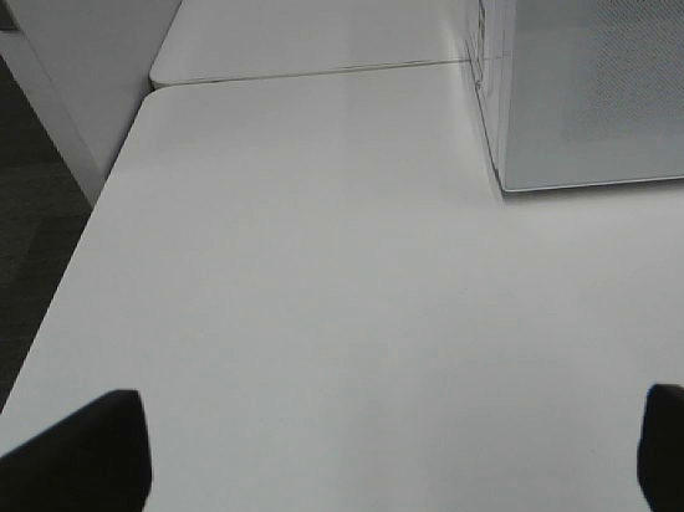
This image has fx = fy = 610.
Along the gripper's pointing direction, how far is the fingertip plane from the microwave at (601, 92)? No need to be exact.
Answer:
Looks like 36 cm.
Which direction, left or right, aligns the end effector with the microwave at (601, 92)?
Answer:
My answer: right.
